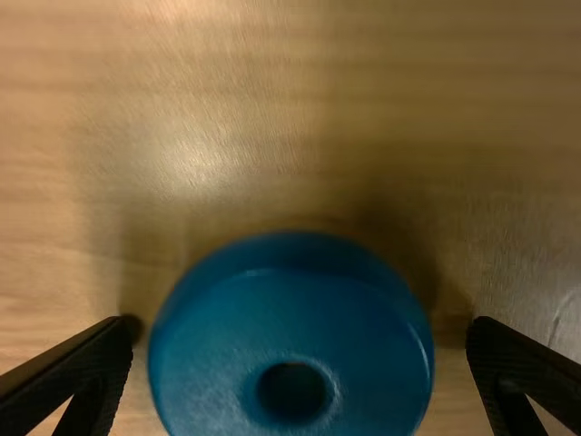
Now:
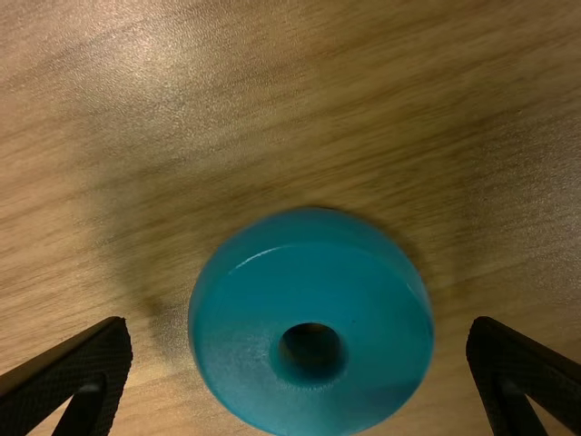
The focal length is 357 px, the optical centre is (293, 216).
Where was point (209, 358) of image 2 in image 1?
moved
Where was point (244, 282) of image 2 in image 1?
moved
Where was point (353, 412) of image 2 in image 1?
out of view
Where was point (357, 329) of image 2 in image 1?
moved
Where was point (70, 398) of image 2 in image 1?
on the gripper
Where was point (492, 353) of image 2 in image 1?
on the gripper
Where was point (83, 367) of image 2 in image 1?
on the gripper
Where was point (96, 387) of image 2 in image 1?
on the gripper
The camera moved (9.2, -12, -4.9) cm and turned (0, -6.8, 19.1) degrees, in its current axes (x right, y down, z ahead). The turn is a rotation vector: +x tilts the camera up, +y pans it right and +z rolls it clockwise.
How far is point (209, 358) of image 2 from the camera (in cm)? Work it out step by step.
Same point in image 1: it moved, so can't triangulate
Estimated depth: about 8.4 cm
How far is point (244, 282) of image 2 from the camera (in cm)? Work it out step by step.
Same point in image 1: it moved, so can't triangulate
Estimated depth: about 7.8 cm
